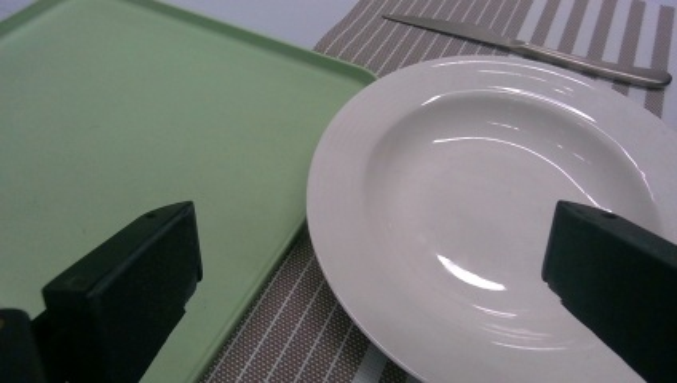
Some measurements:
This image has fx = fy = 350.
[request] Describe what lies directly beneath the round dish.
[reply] The dish rests on a striped brown and white placemat or cloth.
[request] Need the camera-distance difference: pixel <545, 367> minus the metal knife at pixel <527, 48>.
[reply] approx. -14 cm
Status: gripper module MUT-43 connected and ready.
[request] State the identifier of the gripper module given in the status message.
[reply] The gripper module's identifier is MUT-43.
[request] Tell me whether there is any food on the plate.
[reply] No, it's empty.
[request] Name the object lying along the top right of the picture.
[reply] It is a metal table knife.
